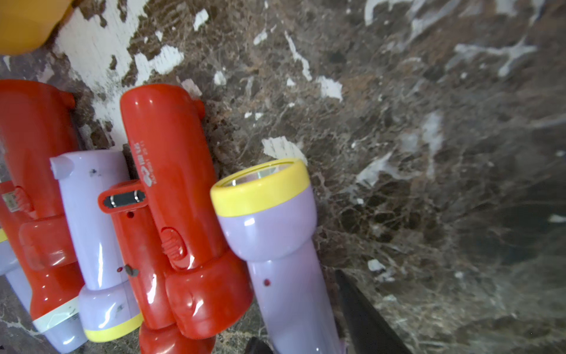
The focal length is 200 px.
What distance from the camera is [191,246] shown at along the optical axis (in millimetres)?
102

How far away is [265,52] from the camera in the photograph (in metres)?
0.111

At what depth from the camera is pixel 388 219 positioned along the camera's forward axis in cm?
10.3

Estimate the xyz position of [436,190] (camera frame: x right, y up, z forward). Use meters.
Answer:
(0.076, -0.006, 0.097)

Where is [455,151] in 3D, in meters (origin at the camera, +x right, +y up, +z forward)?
(0.082, 0.011, 0.093)

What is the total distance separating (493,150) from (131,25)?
221 mm

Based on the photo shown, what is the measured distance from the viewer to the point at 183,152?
3.97 inches

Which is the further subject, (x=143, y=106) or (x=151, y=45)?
(x=151, y=45)

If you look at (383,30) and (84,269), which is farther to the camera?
(84,269)

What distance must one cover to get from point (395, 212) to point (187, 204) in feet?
0.350

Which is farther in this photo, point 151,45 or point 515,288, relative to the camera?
point 151,45

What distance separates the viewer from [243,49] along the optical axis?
114mm

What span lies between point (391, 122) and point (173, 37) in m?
0.139

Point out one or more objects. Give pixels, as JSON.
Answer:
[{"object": "lilac flashlight", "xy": [290, 275]}]

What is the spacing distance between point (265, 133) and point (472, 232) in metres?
0.113

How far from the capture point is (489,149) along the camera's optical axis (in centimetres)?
9.0

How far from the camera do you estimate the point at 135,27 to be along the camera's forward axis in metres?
0.134

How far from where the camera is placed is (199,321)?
9.9 centimetres
